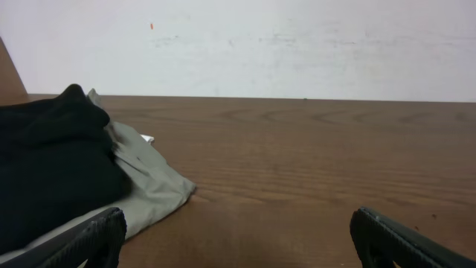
From the fingertips, the distance to the black garment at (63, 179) comes to 9.0 in.
